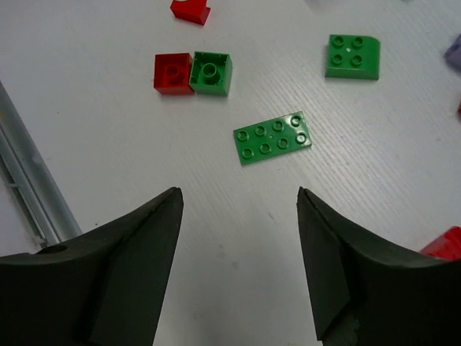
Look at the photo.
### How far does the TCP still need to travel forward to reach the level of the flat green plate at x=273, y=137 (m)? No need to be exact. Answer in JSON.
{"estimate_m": 0.11}

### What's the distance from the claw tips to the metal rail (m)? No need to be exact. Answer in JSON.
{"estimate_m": 0.26}

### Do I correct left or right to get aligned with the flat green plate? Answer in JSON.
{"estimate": "right"}

